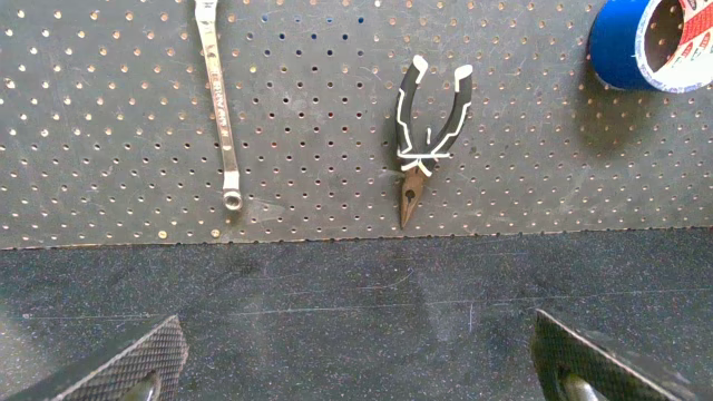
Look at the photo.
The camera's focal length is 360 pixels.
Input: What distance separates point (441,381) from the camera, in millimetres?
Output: approximately 244mm
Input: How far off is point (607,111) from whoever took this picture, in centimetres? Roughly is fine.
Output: approximately 34cm
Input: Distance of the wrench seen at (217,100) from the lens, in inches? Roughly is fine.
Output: approximately 12in
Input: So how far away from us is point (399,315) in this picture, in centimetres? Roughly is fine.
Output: approximately 29cm
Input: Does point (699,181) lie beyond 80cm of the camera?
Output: no
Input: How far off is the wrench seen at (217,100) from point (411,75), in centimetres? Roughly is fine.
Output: approximately 16cm
